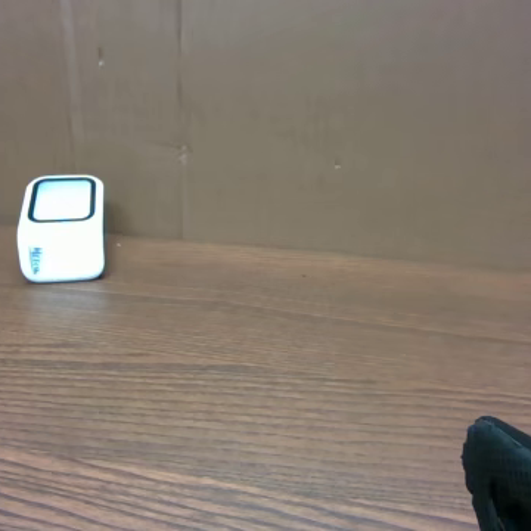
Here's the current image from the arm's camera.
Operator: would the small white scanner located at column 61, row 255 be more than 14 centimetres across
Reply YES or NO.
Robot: NO
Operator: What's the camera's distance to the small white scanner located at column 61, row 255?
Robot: It's roughly 51.5 centimetres from the lens.
